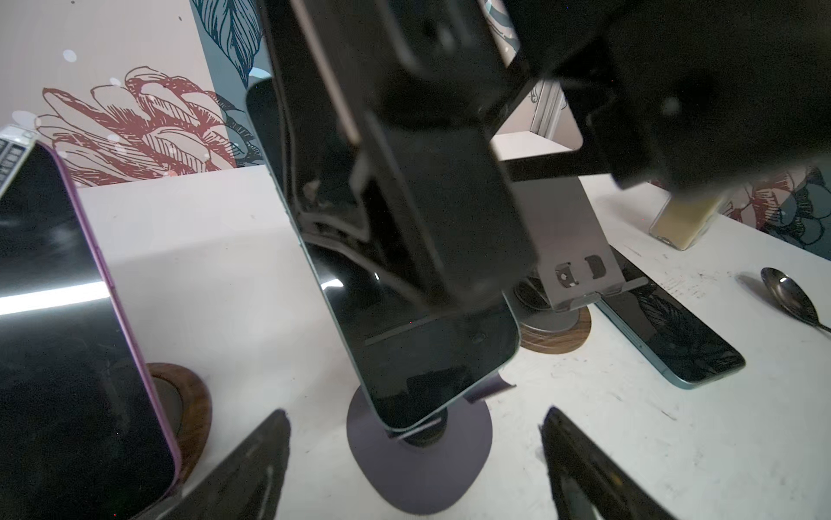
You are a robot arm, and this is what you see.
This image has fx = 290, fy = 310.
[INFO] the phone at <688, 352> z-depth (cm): 22.3
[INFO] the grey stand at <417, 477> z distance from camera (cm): 15.6
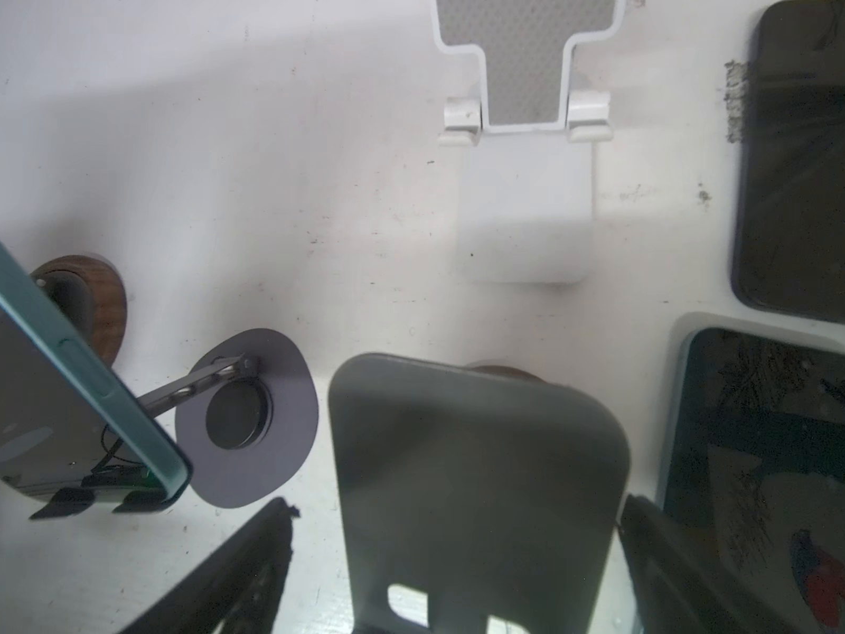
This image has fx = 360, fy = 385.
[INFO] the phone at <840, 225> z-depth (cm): 15.4
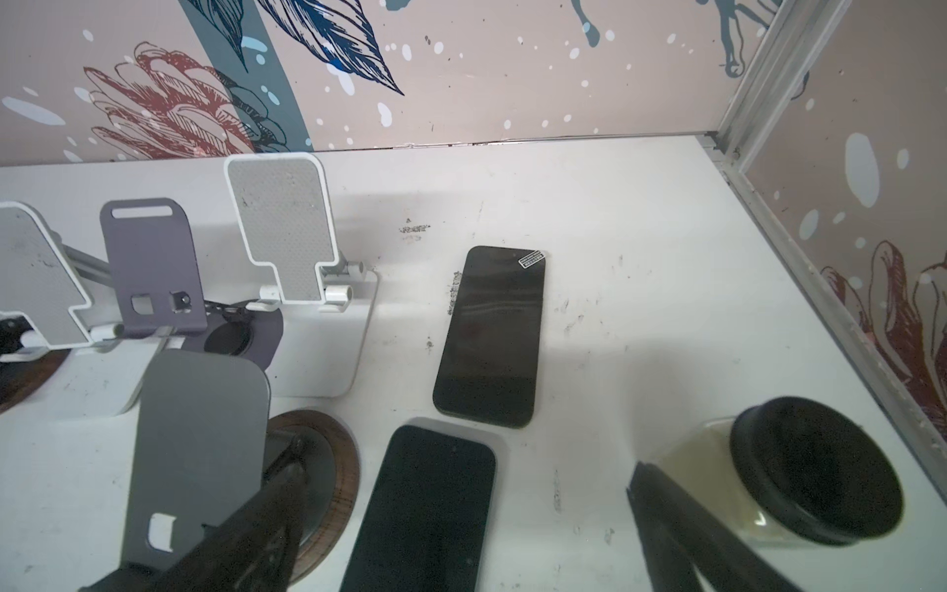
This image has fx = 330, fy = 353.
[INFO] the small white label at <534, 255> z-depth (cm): 30.0
